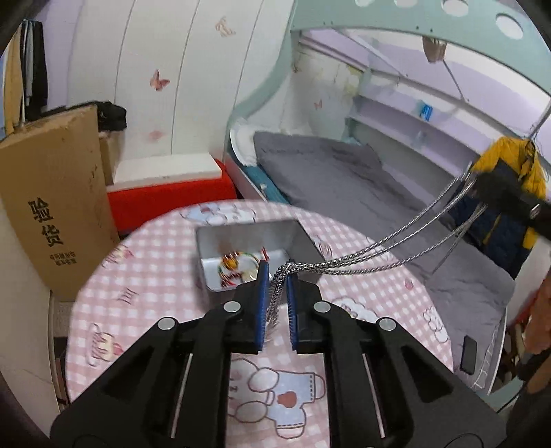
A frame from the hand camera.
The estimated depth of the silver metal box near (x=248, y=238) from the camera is 291 mm.
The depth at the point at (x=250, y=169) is 1198 mm.
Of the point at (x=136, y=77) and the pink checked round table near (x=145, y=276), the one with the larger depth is the point at (x=136, y=77).
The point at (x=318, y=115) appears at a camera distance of 1627 mm.
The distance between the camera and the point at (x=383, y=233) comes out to 828 mm.
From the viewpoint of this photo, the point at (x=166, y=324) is 65 mm away.
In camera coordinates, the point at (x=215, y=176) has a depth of 1175 mm.
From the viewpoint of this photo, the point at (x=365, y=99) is 1654 mm away.
